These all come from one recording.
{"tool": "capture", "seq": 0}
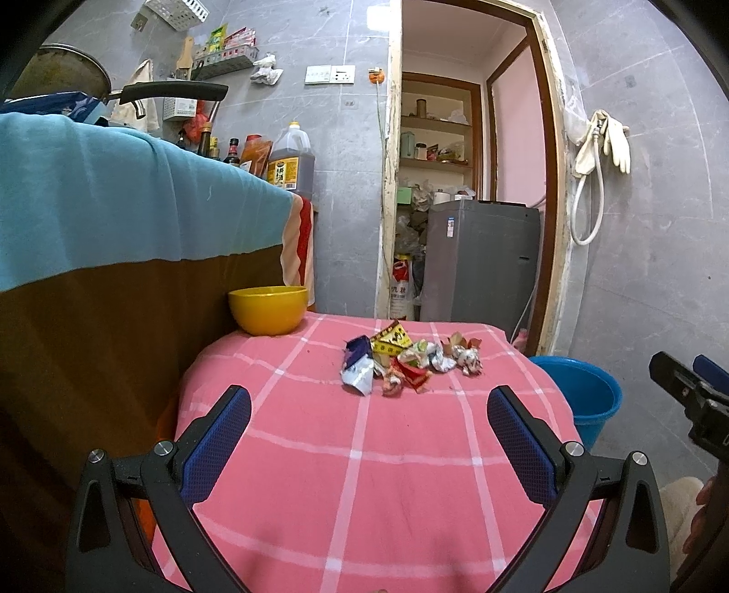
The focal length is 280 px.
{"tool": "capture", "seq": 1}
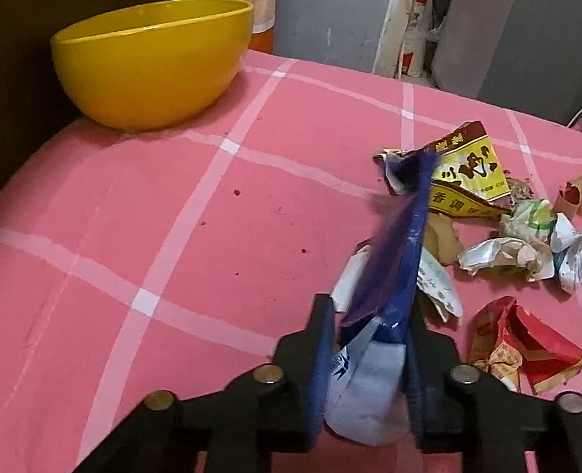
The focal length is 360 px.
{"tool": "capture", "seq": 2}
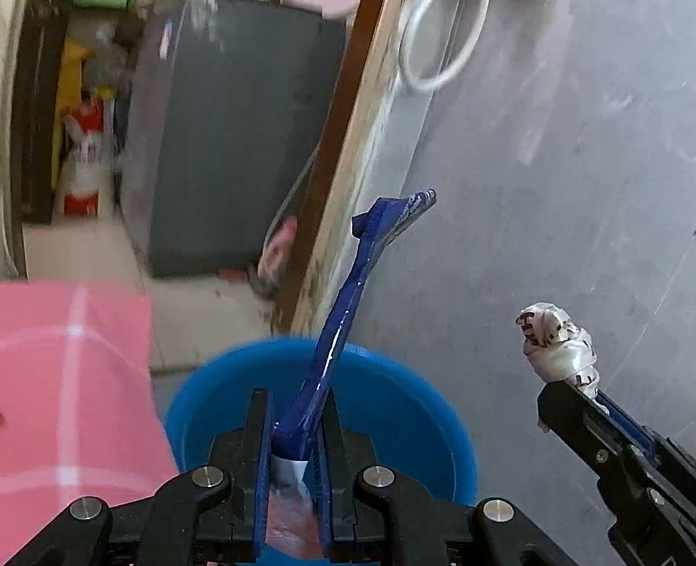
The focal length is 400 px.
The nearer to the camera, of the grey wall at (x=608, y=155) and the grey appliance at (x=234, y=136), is the grey wall.
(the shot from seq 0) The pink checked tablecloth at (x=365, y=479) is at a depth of 183mm.
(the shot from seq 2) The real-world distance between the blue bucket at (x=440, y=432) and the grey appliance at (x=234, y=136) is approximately 920mm.
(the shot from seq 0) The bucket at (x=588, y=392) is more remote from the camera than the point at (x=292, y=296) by 68mm.
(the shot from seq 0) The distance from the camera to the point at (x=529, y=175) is 1317mm.
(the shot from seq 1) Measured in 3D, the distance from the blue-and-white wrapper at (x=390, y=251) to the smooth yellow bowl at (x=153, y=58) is 144mm.
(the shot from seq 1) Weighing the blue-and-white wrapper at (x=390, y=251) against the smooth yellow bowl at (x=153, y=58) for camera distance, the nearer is the blue-and-white wrapper.
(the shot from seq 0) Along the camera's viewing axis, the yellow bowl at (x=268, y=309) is 388mm out.
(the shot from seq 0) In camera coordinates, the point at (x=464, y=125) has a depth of 1816mm.
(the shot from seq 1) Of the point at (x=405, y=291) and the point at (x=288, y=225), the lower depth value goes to the point at (x=405, y=291).
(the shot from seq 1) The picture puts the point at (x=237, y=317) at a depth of 136mm.
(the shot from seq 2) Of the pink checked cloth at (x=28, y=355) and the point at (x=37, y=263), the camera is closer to the pink checked cloth at (x=28, y=355).
